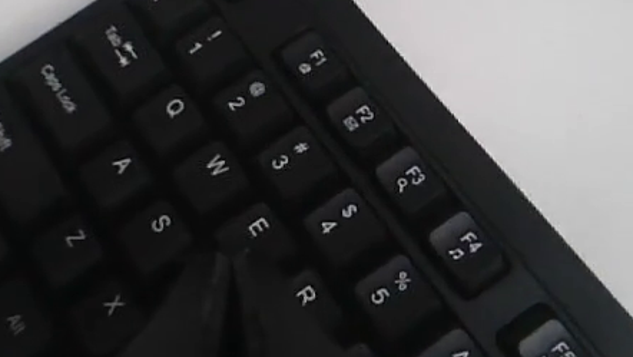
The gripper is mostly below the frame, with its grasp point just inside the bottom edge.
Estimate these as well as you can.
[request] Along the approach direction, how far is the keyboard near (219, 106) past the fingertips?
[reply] 2.6 inches
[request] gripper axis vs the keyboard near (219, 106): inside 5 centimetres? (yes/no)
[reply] Yes
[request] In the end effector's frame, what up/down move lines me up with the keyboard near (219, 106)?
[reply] Up 0.8 inches
